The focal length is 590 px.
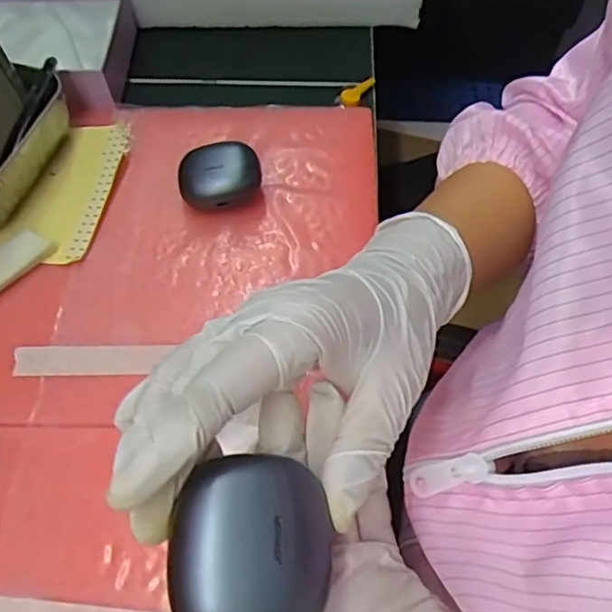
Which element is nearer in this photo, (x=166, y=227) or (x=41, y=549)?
(x=41, y=549)

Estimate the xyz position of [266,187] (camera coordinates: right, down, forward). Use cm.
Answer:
(-2.9, -8.7, 43.6)

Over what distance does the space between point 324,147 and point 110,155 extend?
159mm

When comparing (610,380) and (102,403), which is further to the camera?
(102,403)

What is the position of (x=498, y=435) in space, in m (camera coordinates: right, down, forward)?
(0.066, 0.045, 0.203)

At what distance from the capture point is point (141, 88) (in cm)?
50.9

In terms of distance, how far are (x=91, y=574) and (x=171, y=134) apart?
0.31 m

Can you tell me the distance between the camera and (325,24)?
53.9cm

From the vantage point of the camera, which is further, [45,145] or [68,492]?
[45,145]

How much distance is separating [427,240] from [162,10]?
0.39 m

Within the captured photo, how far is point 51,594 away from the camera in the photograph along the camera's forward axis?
30.3 cm

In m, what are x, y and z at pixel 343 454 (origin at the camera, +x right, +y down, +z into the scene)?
(0.013, 0.051, 0.204)

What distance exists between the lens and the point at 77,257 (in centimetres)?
40.4

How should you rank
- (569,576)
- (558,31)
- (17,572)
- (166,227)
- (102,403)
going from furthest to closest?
(558,31) > (166,227) > (102,403) > (17,572) > (569,576)

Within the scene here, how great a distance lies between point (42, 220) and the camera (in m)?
0.41

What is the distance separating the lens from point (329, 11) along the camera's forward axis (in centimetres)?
52.4

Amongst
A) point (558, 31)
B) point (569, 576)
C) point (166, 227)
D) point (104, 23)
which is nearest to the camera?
point (569, 576)

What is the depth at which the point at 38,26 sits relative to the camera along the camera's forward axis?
1.650 ft

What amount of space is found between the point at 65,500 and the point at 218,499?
173mm

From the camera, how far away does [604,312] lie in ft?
0.64

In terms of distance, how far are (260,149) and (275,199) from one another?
47 mm

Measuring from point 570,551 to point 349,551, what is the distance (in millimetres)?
74

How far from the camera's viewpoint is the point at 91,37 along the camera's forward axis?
1.688 feet
